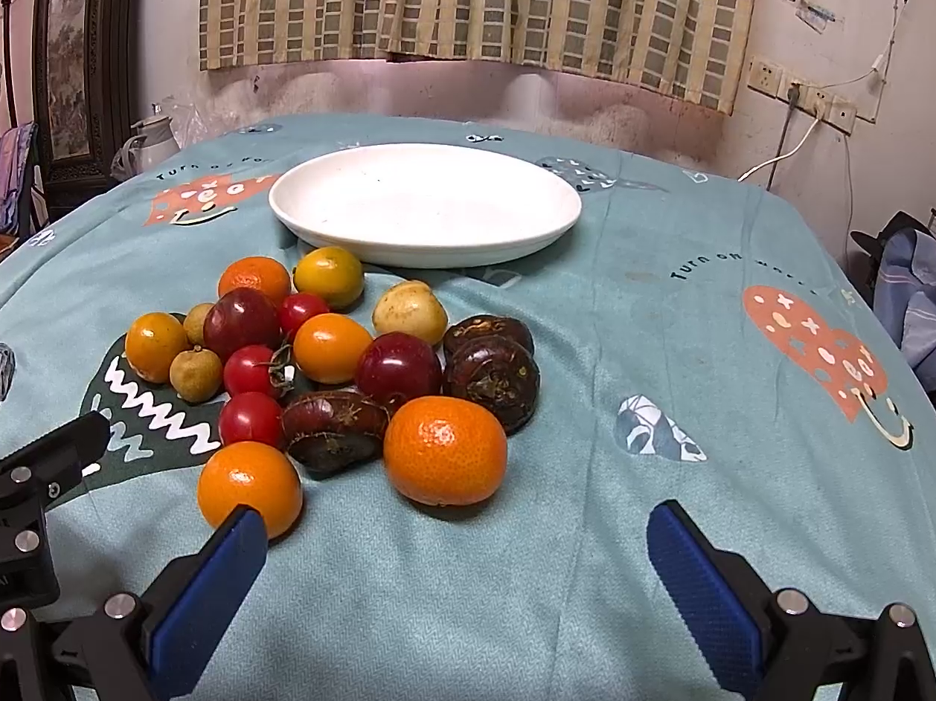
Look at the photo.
Question: Which direction, as seen by the camera, would carry the big mandarin located at (445, 450) toward the cherry tomatoes located at (251, 371) rather than away from it: right or left?
Answer: left

Question: Which way in the image should the big mandarin located at (445, 450) be dragged so it ends up nearer the cherry tomatoes located at (251, 371), left or right?
Answer: left

